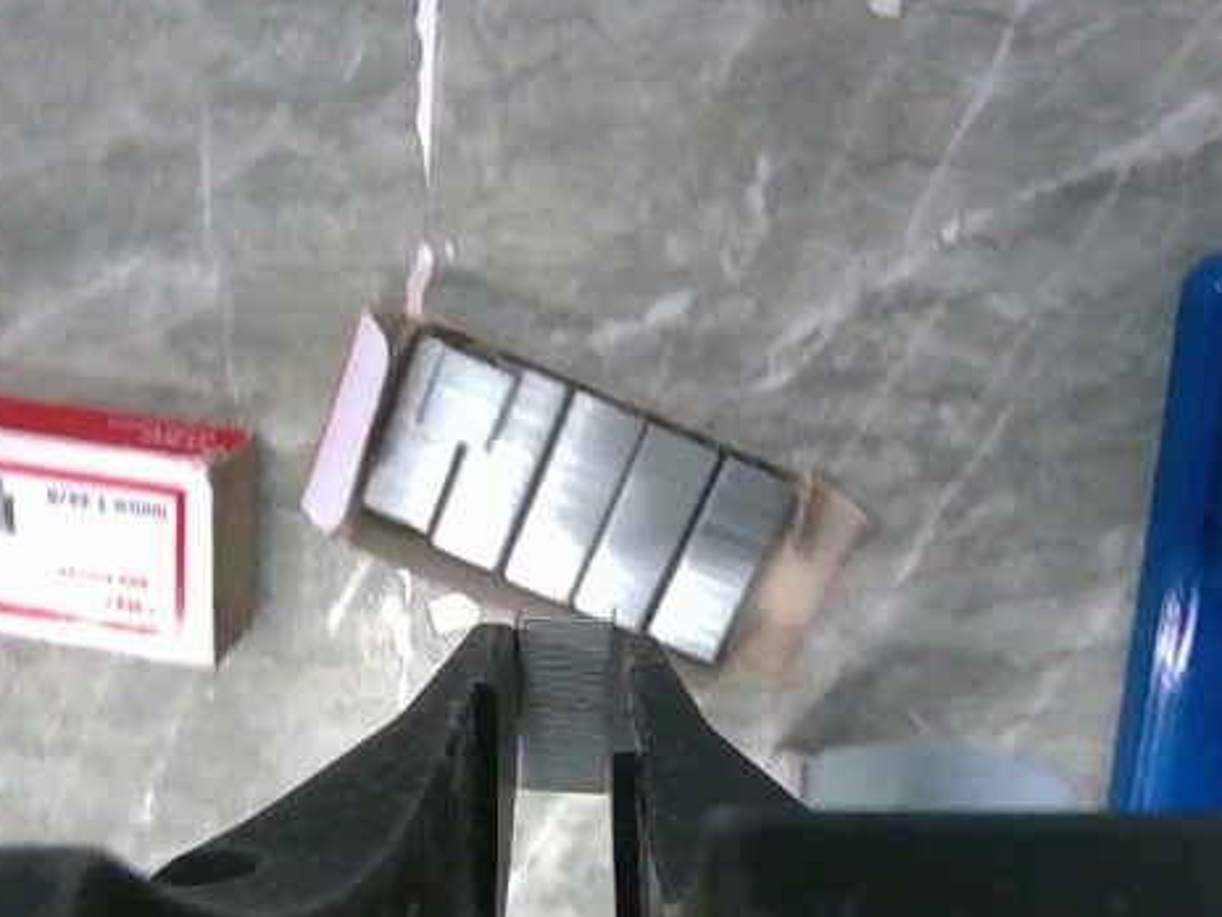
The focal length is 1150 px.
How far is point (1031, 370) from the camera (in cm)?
18.6
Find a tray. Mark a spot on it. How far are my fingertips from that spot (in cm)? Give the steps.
Where the fingertips would meet: at (569, 663), depth ~ 14.9 cm
Tray: at (343, 451), depth ~ 18.0 cm
Forward = object depth - fingertip depth = 18.0 - 14.9 = 3.1 cm
Right of the fingertips ~ -3.7 cm
Down from the fingertips ~ -2.9 cm
Straight-line distance = sqrt(forward**2 + right**2 + down**2) = sqrt(3.1**2 + (-3.7)**2 + (-2.9)**2) = 5.6 cm
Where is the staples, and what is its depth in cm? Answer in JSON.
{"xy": [570, 673], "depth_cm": 15.0}
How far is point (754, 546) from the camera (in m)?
0.19
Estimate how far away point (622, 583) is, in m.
0.19
